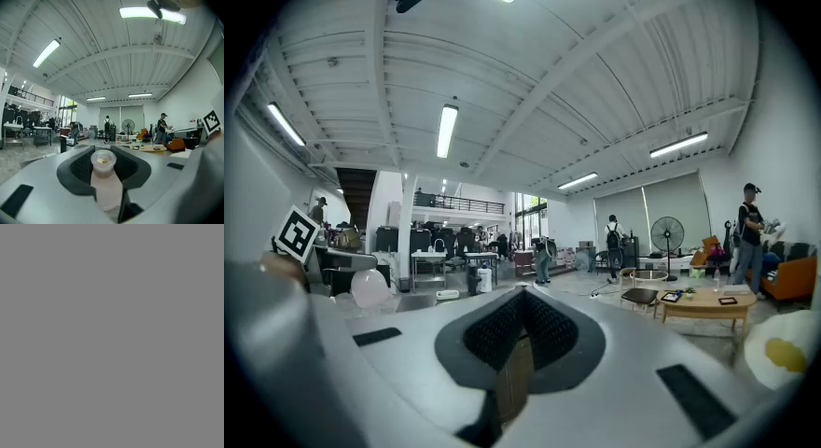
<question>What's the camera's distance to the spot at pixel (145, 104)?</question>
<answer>Roughly 5.02 m.</answer>
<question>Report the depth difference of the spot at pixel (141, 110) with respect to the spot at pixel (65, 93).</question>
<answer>The gap is 1.62 m.</answer>
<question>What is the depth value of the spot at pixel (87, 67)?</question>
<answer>Somewhere near 2.00 m.</answer>
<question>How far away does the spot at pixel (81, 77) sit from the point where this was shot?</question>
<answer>I'd say 2.51 m.</answer>
